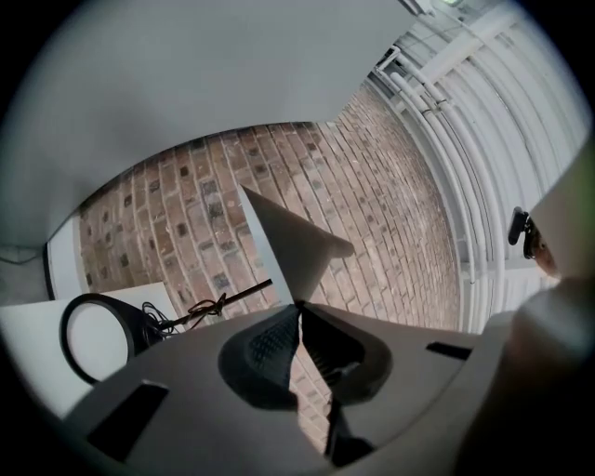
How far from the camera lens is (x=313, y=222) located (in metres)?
0.459

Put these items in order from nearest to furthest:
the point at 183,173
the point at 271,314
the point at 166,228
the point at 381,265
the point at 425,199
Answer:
the point at 271,314 → the point at 166,228 → the point at 183,173 → the point at 381,265 → the point at 425,199

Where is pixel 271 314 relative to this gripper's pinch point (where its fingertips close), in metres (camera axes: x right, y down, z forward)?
(-0.026, -0.002, -0.025)

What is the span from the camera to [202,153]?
36.8 centimetres

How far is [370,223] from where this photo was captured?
54.2 centimetres

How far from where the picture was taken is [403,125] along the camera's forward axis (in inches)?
35.23

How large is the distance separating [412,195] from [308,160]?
0.684m

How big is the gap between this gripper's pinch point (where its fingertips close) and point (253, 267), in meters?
0.305

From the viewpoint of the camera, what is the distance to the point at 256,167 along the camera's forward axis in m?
0.422

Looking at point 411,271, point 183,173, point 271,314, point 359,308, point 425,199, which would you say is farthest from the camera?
point 425,199

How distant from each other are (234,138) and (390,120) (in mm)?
1187

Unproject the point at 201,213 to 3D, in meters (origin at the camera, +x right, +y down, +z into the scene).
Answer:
(-0.276, -0.069, 0.351)

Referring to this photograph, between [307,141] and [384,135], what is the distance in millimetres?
633

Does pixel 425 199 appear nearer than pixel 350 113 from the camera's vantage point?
No

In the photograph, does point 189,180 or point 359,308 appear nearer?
point 189,180

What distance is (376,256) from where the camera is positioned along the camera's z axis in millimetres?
531

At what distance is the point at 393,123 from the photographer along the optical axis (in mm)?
814

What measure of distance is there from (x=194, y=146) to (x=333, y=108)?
506 mm

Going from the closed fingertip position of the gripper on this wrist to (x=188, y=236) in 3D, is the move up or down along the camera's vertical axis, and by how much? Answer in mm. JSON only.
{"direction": "up", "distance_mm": 56}

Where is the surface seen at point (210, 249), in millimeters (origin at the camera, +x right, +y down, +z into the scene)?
(-240, 33, 349)

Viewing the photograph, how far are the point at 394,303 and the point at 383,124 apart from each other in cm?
114.4

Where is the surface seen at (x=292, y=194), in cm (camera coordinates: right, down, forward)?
(-1.9, -14.1, 45.0)

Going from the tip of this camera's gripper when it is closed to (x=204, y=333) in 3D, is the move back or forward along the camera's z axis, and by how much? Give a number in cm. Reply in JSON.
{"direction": "back", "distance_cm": 5.1}

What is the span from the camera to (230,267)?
36.1 cm

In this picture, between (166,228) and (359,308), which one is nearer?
(166,228)

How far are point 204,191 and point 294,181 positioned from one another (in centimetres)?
28.8

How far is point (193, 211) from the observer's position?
34.5 centimetres
